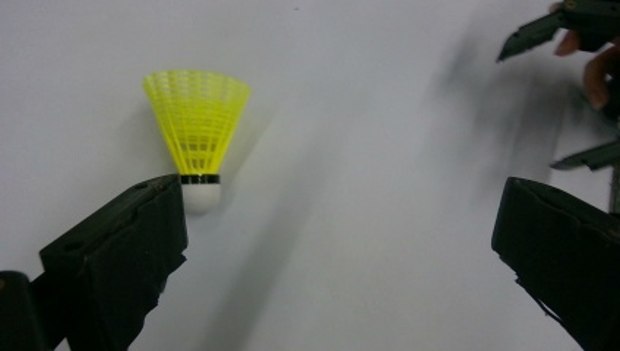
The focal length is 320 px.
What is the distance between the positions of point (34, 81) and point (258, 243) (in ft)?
0.611

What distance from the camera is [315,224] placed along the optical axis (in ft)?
0.713

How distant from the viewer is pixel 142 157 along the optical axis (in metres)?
0.210

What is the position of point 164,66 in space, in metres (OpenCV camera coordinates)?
(-0.107, -0.080, 0.232)

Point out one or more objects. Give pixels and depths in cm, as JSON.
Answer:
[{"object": "shuttlecock", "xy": [196, 132], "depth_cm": 18.2}]

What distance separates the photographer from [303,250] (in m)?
0.210

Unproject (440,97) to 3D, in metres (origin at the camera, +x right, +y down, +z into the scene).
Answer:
(0.111, -0.067, 0.270)

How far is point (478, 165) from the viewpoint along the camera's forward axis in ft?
0.841

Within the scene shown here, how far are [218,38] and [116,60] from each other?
0.075 meters

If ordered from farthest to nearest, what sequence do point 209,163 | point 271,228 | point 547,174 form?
point 547,174 > point 271,228 > point 209,163

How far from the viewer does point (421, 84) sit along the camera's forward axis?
0.887 ft

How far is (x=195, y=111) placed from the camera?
17.9 cm

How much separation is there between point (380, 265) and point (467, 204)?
8.7 centimetres

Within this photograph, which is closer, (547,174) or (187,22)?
(187,22)

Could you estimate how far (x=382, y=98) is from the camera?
0.258 m

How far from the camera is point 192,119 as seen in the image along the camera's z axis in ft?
0.588

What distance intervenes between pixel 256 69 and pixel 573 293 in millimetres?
229

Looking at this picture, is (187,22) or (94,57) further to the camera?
(187,22)
